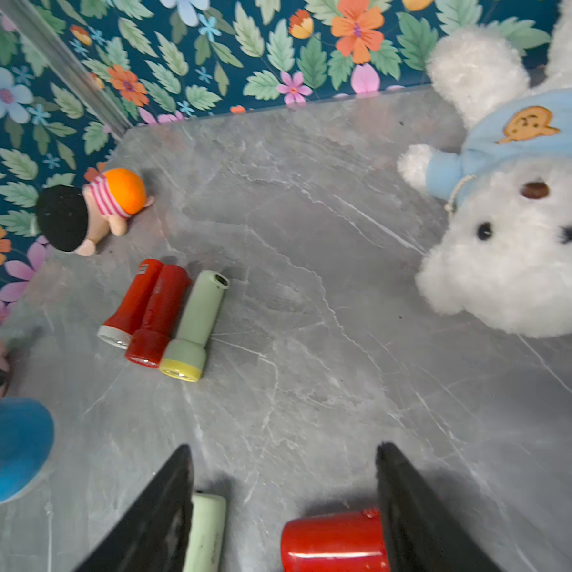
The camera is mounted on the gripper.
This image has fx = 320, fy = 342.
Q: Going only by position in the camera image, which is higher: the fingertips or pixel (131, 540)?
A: The fingertips.
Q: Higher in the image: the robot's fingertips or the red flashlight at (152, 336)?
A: The red flashlight at (152, 336).
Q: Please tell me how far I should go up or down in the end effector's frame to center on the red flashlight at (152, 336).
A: Down: 13.9 centimetres.
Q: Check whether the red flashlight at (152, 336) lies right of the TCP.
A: no
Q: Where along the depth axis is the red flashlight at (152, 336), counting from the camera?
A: Approximately 38.0 centimetres.
